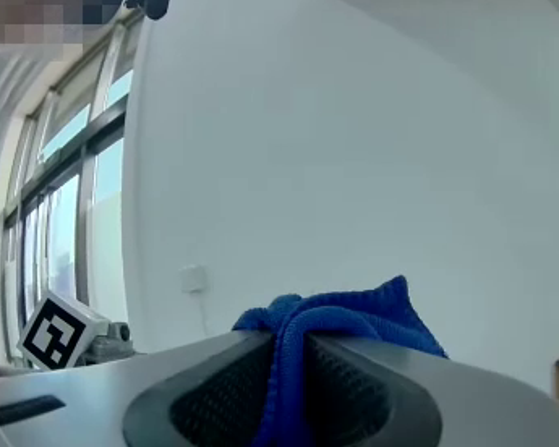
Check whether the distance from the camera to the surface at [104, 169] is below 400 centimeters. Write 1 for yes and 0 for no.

1

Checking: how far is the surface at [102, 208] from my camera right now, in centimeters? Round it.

It's 157 centimeters away.

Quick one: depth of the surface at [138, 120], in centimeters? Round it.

I'd estimate 108 centimeters.

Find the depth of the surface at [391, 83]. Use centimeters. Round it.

That's 70 centimeters.

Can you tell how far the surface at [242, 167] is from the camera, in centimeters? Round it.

The camera is 83 centimeters from the surface at [242, 167].

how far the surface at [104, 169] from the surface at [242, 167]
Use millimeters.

Straight line: 1525 millimeters.

